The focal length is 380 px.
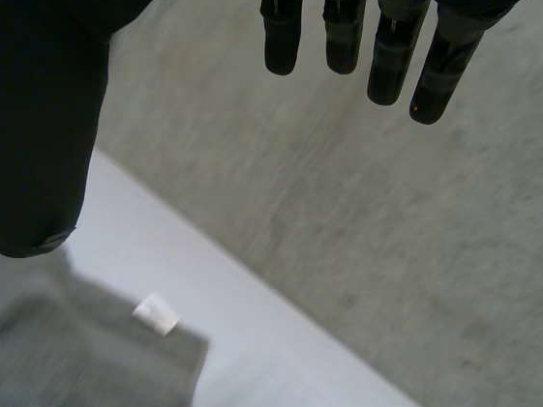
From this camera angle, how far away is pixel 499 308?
1.902 feet

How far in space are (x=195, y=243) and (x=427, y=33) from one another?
545 mm

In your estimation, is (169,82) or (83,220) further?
(169,82)

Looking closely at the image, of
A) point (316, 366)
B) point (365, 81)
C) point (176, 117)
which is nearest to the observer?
point (316, 366)

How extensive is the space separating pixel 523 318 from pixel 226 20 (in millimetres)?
749

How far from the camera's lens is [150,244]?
2.053 ft

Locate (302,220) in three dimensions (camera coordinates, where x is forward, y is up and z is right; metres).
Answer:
(0.710, -0.032, 0.057)

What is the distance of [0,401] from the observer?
0.910 feet

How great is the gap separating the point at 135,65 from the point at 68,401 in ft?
2.509

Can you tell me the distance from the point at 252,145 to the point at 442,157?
345 mm

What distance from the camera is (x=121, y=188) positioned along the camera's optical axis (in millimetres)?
777

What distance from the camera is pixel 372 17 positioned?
658mm

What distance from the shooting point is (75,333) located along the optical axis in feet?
1.215

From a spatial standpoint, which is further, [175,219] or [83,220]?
[175,219]

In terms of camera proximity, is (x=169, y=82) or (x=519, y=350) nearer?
(x=519, y=350)

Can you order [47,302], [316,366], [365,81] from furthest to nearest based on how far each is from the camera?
[365,81] → [316,366] → [47,302]

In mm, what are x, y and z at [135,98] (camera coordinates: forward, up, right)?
(876, 244, -313)

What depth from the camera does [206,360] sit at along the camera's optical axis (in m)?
0.440

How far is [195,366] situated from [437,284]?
407 millimetres

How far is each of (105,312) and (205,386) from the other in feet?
0.450

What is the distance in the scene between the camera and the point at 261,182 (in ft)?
2.442

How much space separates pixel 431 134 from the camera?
62.2 centimetres

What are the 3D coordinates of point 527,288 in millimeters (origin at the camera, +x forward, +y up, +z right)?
(565, -127, 381)
